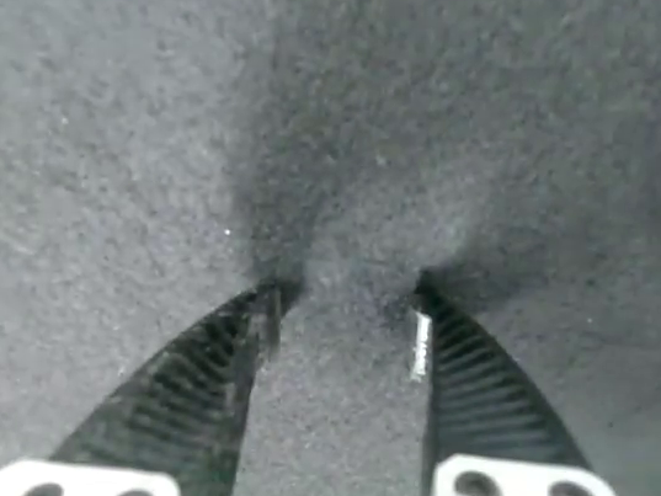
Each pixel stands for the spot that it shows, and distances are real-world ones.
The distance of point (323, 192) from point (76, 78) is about 6 centimetres.
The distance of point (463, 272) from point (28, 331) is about 14 centimetres.
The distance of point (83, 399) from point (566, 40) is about 19 centimetres.
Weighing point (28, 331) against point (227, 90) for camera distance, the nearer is point (227, 90).
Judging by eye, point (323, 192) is 14 centimetres from the camera.
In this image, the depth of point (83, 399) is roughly 20 centimetres.
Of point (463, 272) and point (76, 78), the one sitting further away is point (463, 272).
